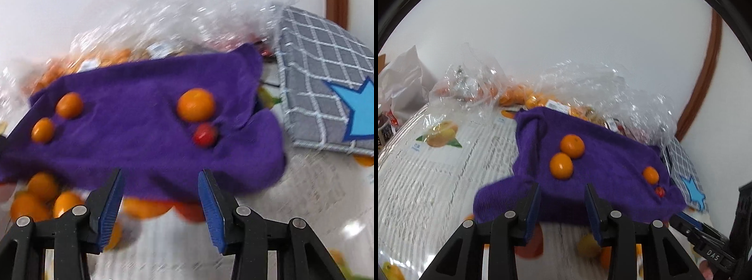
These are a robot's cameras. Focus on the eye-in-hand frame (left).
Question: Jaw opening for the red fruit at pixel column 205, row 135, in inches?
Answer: 0.8 in

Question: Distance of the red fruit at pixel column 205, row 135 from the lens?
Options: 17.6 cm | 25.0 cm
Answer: 17.6 cm

